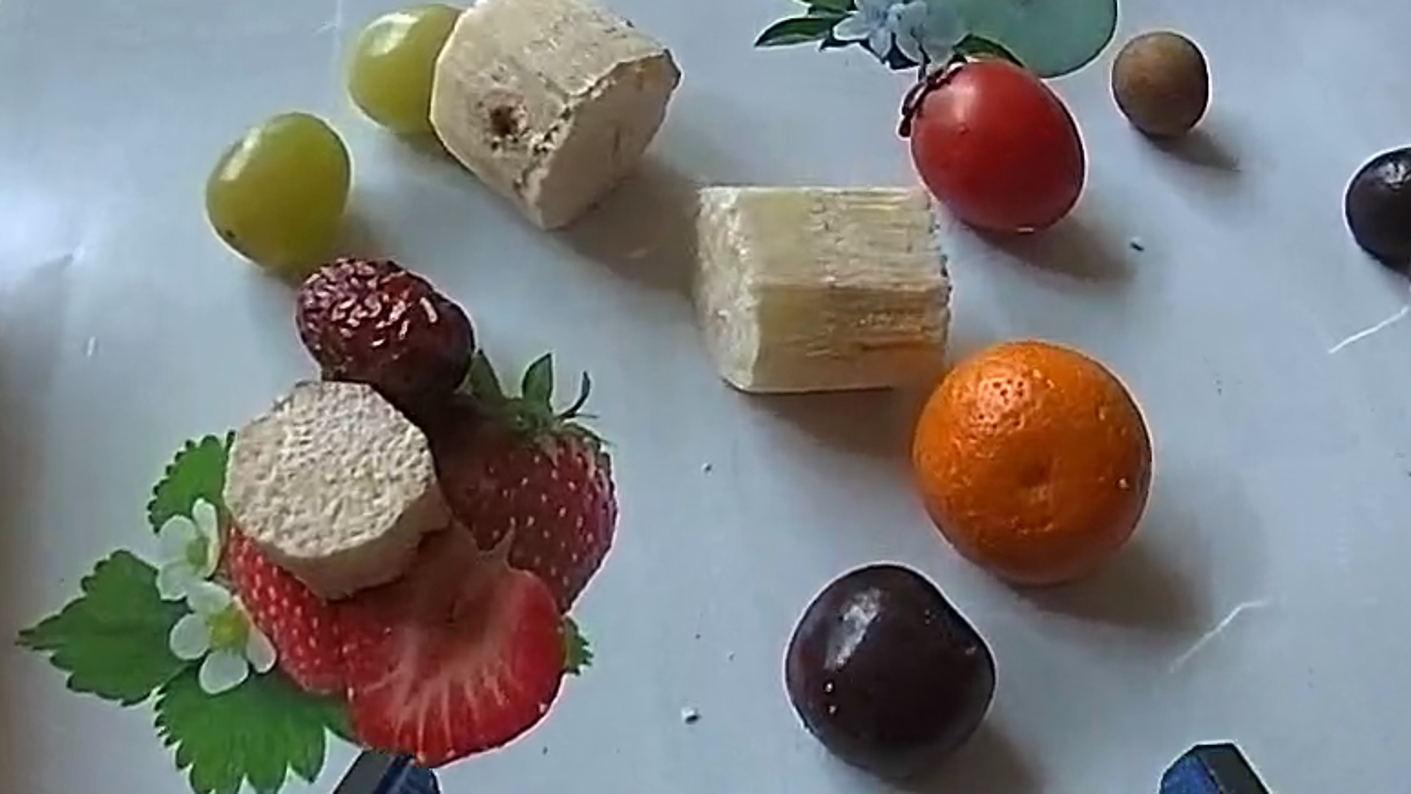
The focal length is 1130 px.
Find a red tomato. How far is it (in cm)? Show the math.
Pixel: (997, 145)
Opposite edges: (924, 70), (1060, 218)
Size in pixels = sqrt((1060 - 924)^2 + (218 - 70)^2) = 201 px
Physical size ≈ 3.6 cm
Distance from the camera = focal length * physical size / size in pixels = 1130 * 3.6 / 201 = 20.2 cm
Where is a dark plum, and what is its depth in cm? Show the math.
Pixel: (889, 668)
Opposite edges: (814, 601), (961, 748)
Size in pixels = sqrt((961 - 814)^2 + (748 - 601)^2) = 208 px
Physical size ≈ 2.9 cm
Distance from the camera = focal length * physical size / size in pixels = 1130 * 2.9 / 208 = 15.8 cm
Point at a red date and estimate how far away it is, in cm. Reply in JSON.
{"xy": [386, 327], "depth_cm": 15.7}
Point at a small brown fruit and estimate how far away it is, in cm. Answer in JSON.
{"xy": [1161, 81], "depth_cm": 21.5}
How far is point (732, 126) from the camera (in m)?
0.21
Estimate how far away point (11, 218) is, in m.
0.17
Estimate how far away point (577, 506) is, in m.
0.17
